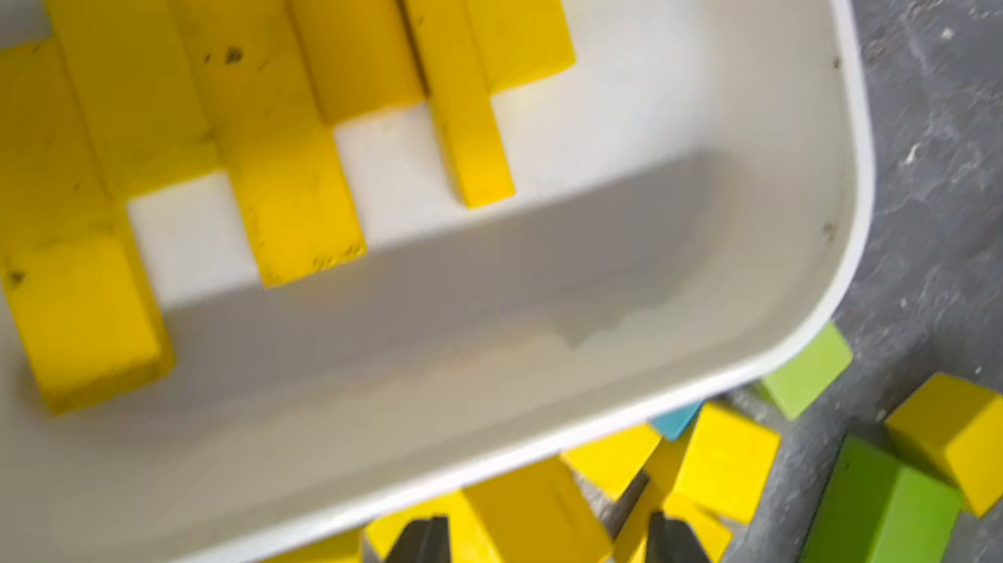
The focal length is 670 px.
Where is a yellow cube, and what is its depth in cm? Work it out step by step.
Pixel: (958, 434)
Opposite edges: (930, 471), (1002, 397)
Span in the image = √((1002 − 930)² + (471 − 397)²) = 103 px
True span ≈ 3.5 cm
Distance = focal length × true span ÷ span in the image = 670 × 3.5 ÷ 103 = 22.8 cm
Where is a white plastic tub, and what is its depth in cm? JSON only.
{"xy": [548, 317], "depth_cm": 22.0}
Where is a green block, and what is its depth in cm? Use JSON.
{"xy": [884, 522], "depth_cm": 22.5}
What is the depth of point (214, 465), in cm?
18.2
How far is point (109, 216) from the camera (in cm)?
17.8
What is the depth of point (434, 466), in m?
0.156
